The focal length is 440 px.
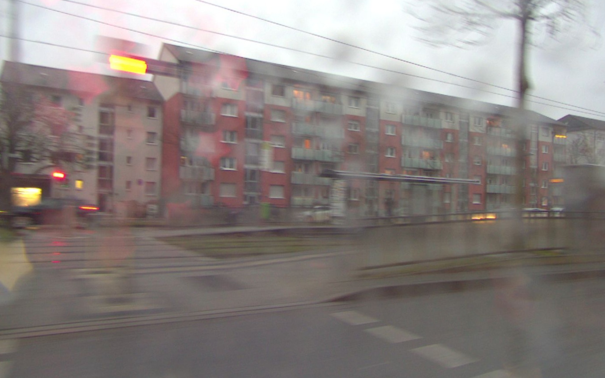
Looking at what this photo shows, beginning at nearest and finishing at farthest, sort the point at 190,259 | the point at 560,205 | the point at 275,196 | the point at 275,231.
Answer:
the point at 190,259, the point at 560,205, the point at 275,231, the point at 275,196

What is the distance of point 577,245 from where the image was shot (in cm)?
1144

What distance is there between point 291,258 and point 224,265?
4.67 ft

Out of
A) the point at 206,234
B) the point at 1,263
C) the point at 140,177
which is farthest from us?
the point at 140,177

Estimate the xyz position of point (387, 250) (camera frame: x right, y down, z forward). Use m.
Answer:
(1.47, 1.05, 7.85)

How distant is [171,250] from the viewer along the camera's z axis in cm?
1030

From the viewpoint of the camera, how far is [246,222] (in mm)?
19893

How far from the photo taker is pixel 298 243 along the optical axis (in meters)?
12.9

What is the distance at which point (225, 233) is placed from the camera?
15.9 meters

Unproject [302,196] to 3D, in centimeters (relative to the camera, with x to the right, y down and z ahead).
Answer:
(-5, 79, 4654)

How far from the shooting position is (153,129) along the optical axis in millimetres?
45250

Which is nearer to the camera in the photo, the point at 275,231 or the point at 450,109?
the point at 275,231

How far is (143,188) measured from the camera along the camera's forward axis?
1751 inches

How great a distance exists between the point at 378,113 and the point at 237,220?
126ft

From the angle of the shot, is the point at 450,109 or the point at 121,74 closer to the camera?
the point at 121,74

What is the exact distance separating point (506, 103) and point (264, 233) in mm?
9356

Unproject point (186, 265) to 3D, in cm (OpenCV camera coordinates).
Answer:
(-225, 143, 828)

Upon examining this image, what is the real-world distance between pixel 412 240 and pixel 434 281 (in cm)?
85

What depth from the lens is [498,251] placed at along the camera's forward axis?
965 cm

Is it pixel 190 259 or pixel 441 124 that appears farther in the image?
pixel 441 124

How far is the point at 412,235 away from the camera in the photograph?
26.6 feet

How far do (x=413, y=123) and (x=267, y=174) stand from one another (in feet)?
74.7

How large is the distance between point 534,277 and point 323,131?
4203 centimetres
